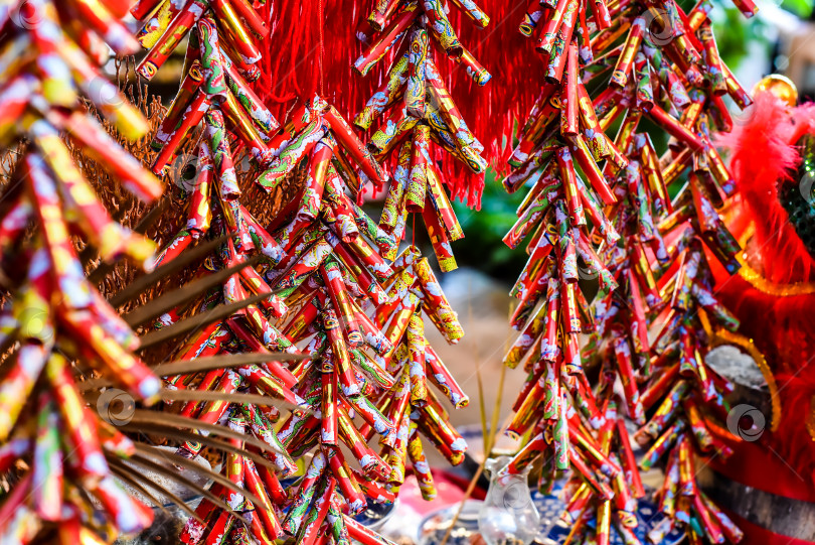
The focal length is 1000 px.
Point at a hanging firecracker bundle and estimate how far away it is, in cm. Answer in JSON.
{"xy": [335, 353], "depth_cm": 96.9}
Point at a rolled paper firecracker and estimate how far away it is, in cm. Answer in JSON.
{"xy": [76, 422], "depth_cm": 62.7}
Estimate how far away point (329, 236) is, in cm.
96.6
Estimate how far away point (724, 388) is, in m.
1.299
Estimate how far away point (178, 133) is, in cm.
87.8
